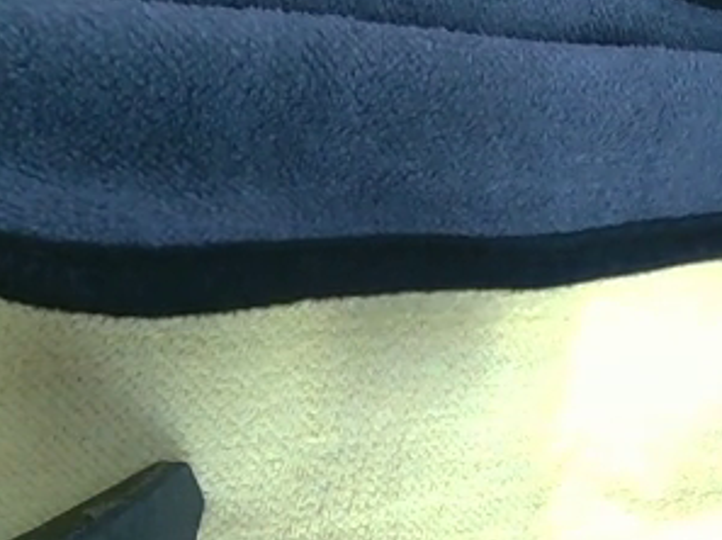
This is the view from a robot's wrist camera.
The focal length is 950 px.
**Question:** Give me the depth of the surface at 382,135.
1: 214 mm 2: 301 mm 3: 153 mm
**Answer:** 3

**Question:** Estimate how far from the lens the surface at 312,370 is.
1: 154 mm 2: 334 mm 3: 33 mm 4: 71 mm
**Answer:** 1

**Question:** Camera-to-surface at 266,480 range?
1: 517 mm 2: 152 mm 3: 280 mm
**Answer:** 2

